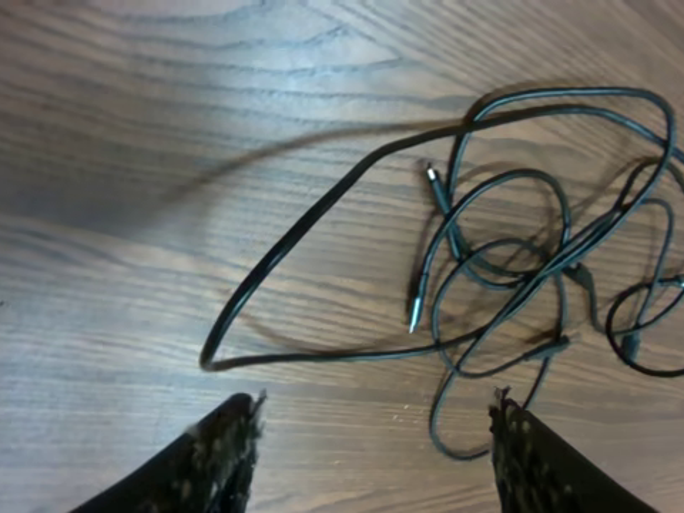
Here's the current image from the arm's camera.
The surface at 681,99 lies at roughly 29.2 cm from the camera.
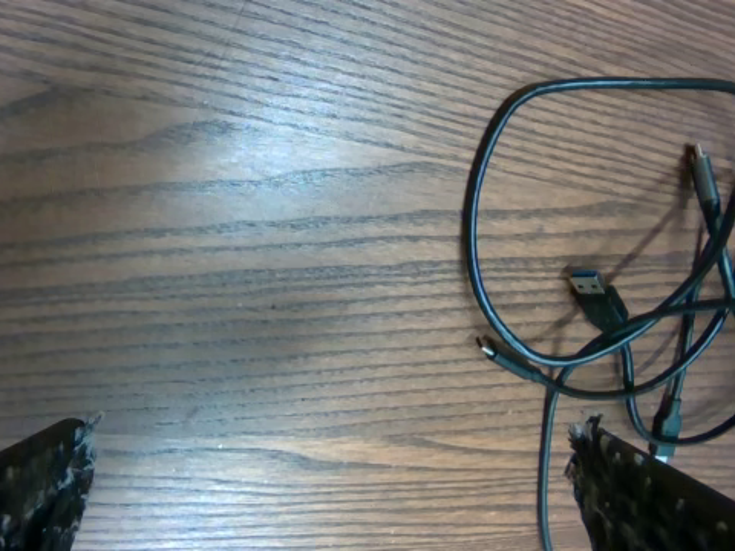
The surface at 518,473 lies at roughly 25.3 cm from the camera.
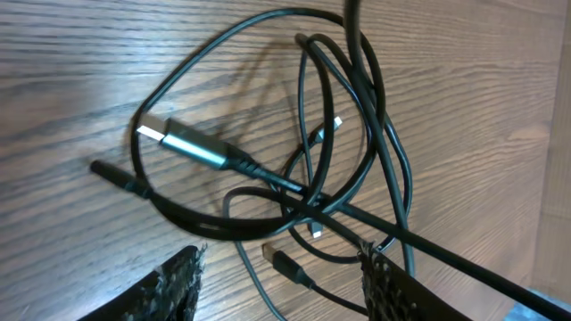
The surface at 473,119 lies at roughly 40.8 cm from the camera.
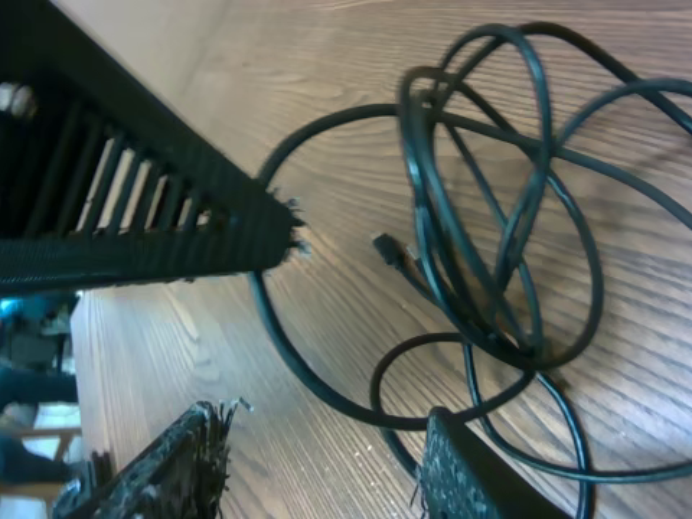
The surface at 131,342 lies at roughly 60.2 cm from the camera.
